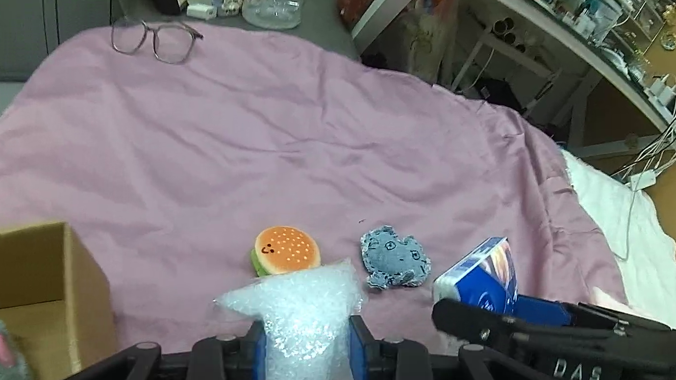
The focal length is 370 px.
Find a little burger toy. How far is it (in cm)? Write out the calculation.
Position in the image: (285, 249)
Edge pixels: (250, 254), (316, 243)
Size in the image = √((316 − 250)² + (254 − 243)²) = 67 px
True size ≈ 5.2 cm
Depth = focal length × true size ÷ size in the image = 370 × 5.2 ÷ 67 = 28.7 cm
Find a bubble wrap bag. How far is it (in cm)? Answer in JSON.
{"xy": [302, 326], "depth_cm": 13.5}
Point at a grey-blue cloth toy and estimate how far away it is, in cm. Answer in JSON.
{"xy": [392, 259], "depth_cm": 30.7}
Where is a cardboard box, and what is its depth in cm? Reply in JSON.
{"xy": [69, 281], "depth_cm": 15.4}
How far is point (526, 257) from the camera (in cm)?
38.9
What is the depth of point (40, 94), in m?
0.326
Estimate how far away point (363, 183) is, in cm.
38.0
